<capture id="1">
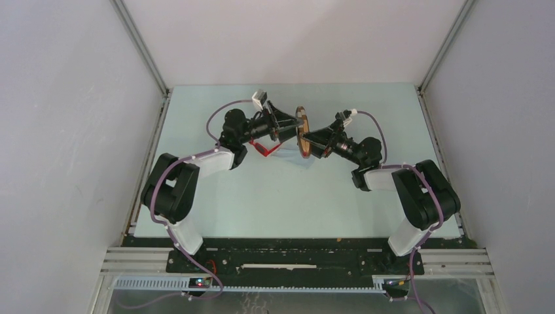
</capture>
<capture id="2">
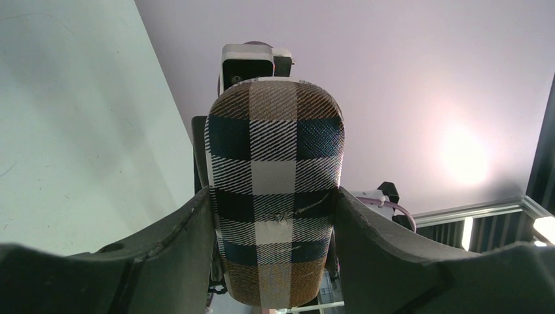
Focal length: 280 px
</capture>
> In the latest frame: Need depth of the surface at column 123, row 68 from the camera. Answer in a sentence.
I'd estimate 47.7cm.
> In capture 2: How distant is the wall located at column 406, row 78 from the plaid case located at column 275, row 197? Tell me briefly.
Straight line: 69.3cm.
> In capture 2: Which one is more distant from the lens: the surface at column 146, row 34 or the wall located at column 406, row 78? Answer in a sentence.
The wall located at column 406, row 78 is deeper.
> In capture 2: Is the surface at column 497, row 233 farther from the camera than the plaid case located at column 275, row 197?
Yes.
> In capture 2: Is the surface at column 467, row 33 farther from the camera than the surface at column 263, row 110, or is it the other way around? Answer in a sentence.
The surface at column 467, row 33 sits farther back.
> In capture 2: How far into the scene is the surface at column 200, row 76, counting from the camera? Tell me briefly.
68.7cm, roughly.
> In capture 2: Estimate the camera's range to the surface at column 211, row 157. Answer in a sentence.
The surface at column 211, row 157 sits about 12.5cm away.
